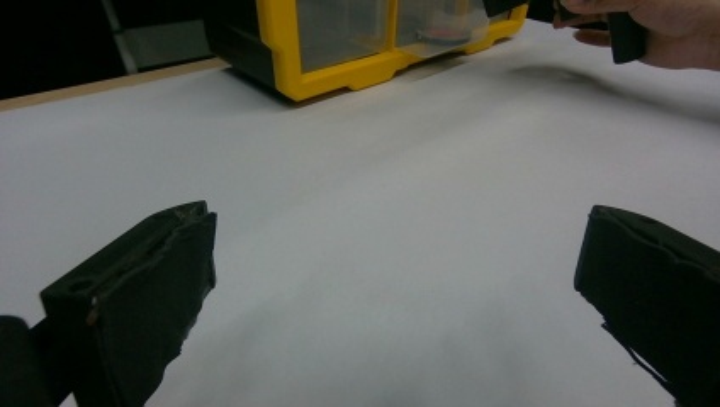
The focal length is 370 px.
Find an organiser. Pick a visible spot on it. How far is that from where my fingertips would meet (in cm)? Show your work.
Where the fingertips would meet: at (393, 224), depth ≈ 11.2 cm
Organiser: at (340, 80), depth ≈ 33.8 cm
Ahead = object depth - fingertip depth = 33.8 - 11.2 = 22.6 cm
Right of the fingertips ≈ -2.7 cm
Down from the fingertips ≈ -11.9 cm
Total distance = sqrt(ahead^2 + right^2 + down^2) = sqrt(22.6^2 + (-2.7)^2 + (-11.9)^2) = 25.7 cm
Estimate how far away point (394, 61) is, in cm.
37.5
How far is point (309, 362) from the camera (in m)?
0.143
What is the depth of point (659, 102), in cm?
35.7
